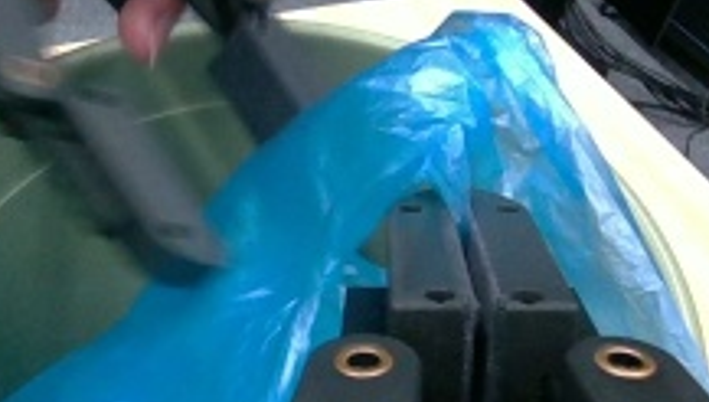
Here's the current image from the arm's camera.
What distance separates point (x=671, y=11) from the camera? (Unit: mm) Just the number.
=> 1613
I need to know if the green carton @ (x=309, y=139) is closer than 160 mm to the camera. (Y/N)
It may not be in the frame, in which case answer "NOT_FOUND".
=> NOT_FOUND
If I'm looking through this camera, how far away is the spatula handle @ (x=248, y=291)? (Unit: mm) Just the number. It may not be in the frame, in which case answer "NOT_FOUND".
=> NOT_FOUND
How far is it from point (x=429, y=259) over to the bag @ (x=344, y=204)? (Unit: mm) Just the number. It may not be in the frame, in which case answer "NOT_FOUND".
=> 42
